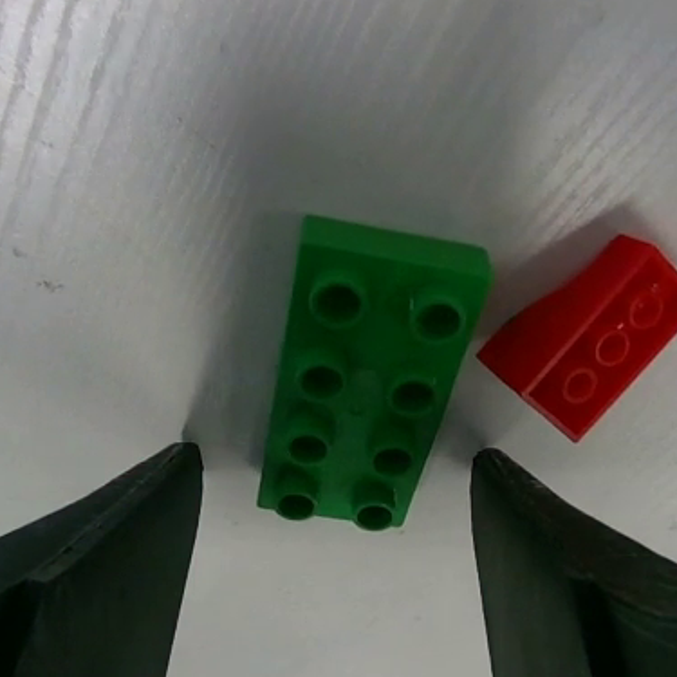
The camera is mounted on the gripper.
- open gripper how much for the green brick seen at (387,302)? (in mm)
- I'd put it at 30 mm.
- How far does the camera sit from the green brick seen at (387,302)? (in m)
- It's 0.115 m away.
